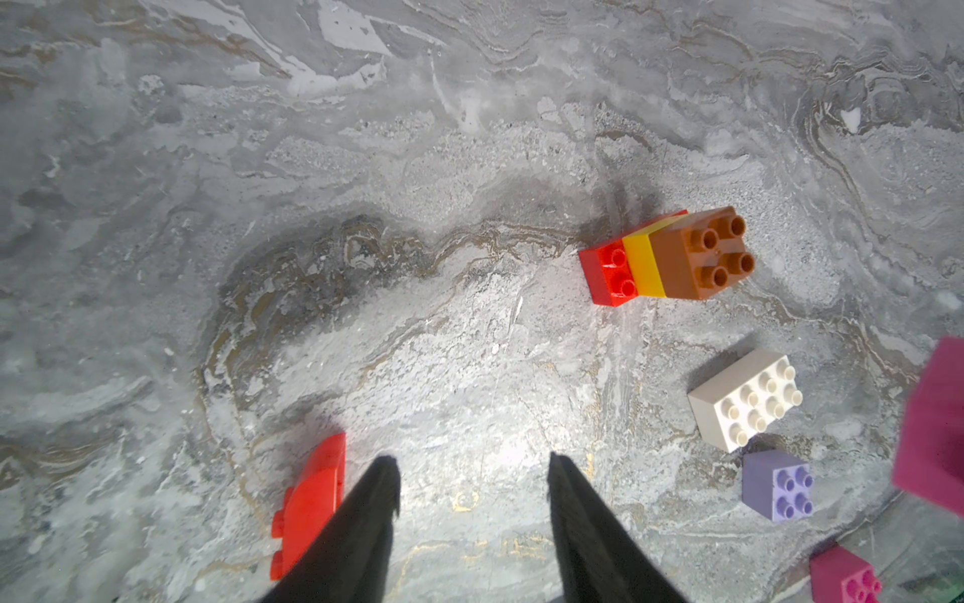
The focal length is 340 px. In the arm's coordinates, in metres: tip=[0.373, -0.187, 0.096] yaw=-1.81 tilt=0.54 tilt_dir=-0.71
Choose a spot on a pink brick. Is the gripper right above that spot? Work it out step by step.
Pink brick: at (845, 581)
Going straight down, the gripper lands at: (432, 391)
Gap right in the picture ≈ 0.280 m
Gap up in the picture ≈ -0.138 m
Picture right, in the arm's axes = (cos(yaw), sin(yaw)) = (cos(-1.81), sin(-1.81)) = (-0.237, -0.972)
Picture up, in the arm's axes = (-sin(yaw), cos(yaw)) = (0.972, -0.237)
Move = gap right × picture right + gap up × picture up = 0.280 × (-0.237, -0.972) + (-0.138) × (0.972, -0.237) = (-0.200, -0.239) m
Target = tip + move = (0.373, -0.187) + (-0.200, -0.239) = (0.173, -0.426) m
Length of the move = √((-0.200)² + (-0.239)²) = 0.312 m
Lined up (within 0.02 m)? 0.312 ≥ 0.02, so no
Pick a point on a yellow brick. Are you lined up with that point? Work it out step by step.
Yellow brick: at (640, 258)
Going straight down, the gripper lands at: (432, 391)
Gap right in the picture ≈ 0.102 m
Gap up in the picture ≈ 0.064 m
Picture right, in the arm's axes = (cos(yaw), sin(yaw)) = (cos(-1.81), sin(-1.81)) = (-0.237, -0.972)
Picture up, in the arm's axes = (-sin(yaw), cos(yaw)) = (0.972, -0.237)
Move = gap right × picture right + gap up × picture up = 0.102 × (-0.237, -0.972) + 0.064 × (0.972, -0.237) = (0.038, -0.114) m
Target = tip + move = (0.373, -0.187) + (0.038, -0.114) = (0.411, -0.301) m
Length of the move = √(0.038² + (-0.114)²) = 0.120 m
Lined up (within 0.02 m)? 0.120 ≥ 0.02, so no
